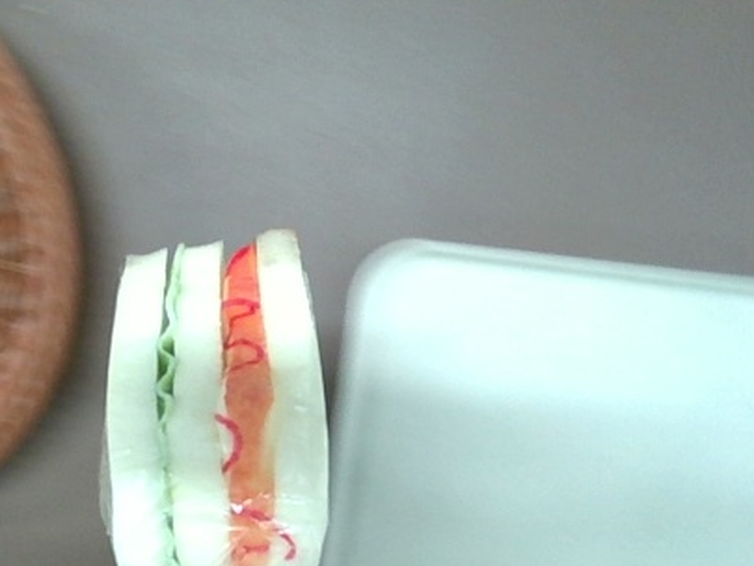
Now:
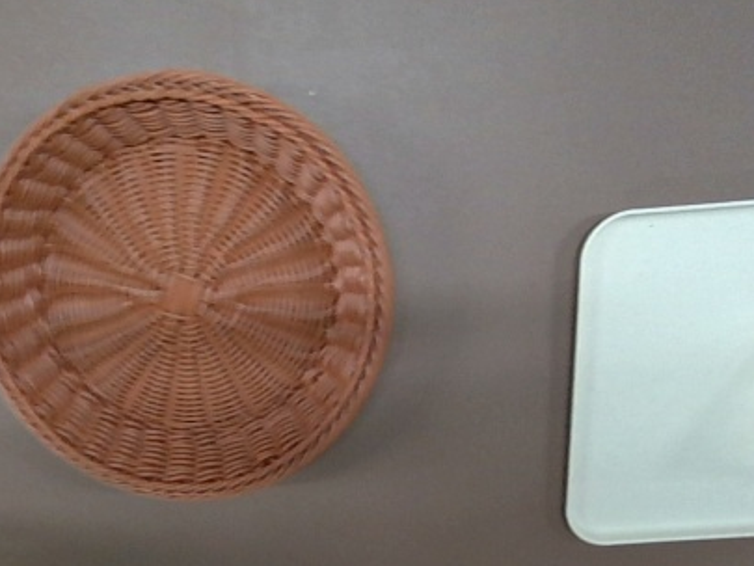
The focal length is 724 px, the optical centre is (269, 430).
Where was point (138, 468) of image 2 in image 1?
out of view
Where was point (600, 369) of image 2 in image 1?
[370, 449]
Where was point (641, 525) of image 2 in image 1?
out of view
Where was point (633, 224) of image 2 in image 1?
[429, 265]
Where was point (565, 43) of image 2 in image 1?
[364, 10]
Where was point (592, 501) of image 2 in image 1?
out of view
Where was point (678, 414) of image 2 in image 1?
[465, 528]
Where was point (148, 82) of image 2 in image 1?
out of view
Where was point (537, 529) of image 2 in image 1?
out of view
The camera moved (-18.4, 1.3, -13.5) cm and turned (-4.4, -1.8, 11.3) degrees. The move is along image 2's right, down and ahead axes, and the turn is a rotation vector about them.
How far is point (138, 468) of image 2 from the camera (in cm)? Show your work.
Same point in image 1: out of view, so can't triangulate
Depth by eye ~ 55.0 cm
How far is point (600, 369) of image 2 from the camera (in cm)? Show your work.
Same point in image 1: (370, 449)
Lens distortion: small
Without the rotation = (370, 449) rotated by (4.4, 1.8, -11.3) degrees = (390, 371)
Parallax in x = 390 - 600 = -210 px
Pixels from centre = 390 - 269 = 121 px
Depth = (focal length * move right - pixels from centre * move ahead) / parallax = (724 * (-18.4) - 121 * (-13.5)) / (-210) = (-13321.6 - (-1633.5)) / (-210) = -11688.1 / (-210) = 55.7 cm
